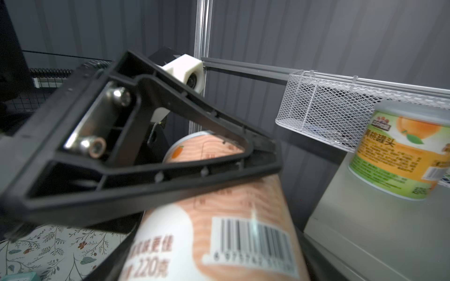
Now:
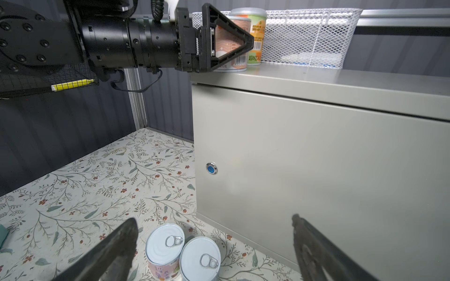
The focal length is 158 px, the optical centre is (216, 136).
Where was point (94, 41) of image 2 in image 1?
moved
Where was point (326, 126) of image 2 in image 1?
out of view
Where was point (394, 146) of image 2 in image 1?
out of view
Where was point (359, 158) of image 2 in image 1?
out of view
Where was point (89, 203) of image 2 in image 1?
hidden
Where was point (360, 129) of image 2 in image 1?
out of view
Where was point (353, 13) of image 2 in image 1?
out of view
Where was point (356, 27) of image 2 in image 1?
out of view
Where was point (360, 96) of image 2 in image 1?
out of view
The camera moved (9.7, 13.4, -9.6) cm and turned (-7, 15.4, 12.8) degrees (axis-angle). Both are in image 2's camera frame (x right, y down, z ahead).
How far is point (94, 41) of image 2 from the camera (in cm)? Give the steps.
In image 1: it moved, so can't triangulate
Estimated depth ≈ 17.4 cm
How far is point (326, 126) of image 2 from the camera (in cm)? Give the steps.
In image 1: out of view, so can't triangulate
Estimated depth ≈ 19.9 cm
